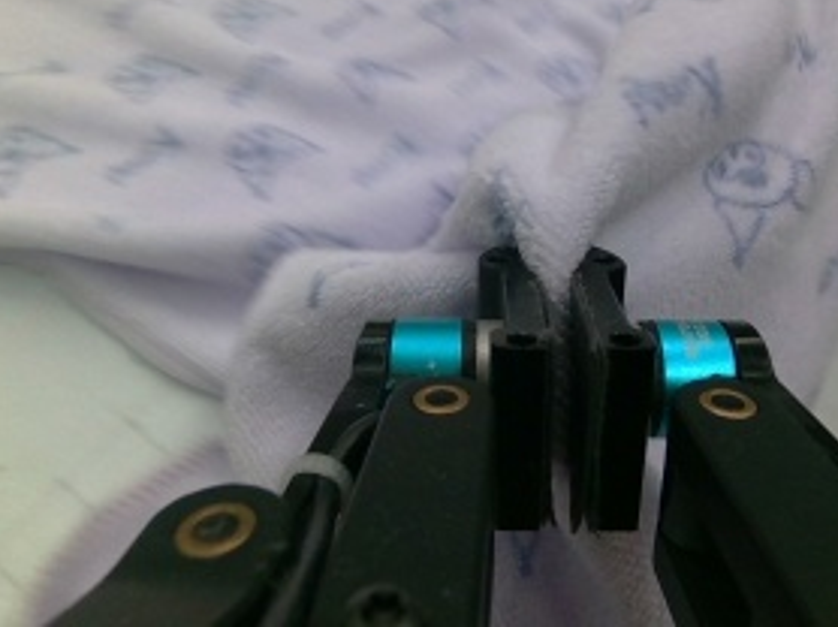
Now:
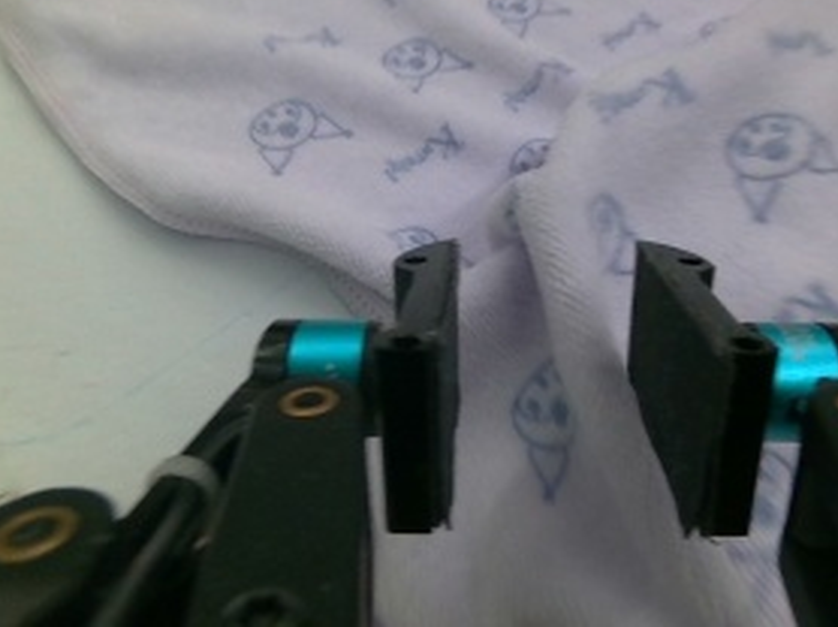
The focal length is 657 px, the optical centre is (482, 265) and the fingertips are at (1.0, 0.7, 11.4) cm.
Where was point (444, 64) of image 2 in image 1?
[172, 76]
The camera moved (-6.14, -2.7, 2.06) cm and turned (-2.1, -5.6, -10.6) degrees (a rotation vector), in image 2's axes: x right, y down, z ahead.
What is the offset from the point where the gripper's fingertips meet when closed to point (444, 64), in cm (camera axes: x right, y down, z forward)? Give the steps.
In image 1: (172, 76)
Lens distortion: small
Corrected for the turn = (172, 76) rotated by (2.1, 5.6, 10.6) degrees = (284, 10)
Shift in x = 284 − 444 = -160 px
Pixels from centre = 284 − 482 = -198 px
Depth = (focal length × move right − pixels from centre × move ahead) ÷ shift = (657 × (-6.14) − (-198) × 2.06) ÷ (-160) = (-4033.98 − (-407.88)) ÷ (-160) = -3626.1 ÷ (-160) = 22.7 cm
Right of the camera = (x − centre x) × depth ÷ focal length = (444 − 482) × 22.7 ÷ 657 = -1.3 cm
Down from the camera = (y − centre y) × depth ÷ focal length = (64 − 265) × 22.7 ÷ 657 = -6.9 cm
Offset = (right, down, depth) − fingertips = (-1.3, -6.9, 22.7) − (1.0, 0.7, 11.4) = (-2.3, -7.6, 11.3) cm
Is that point where the fingertips would close? no
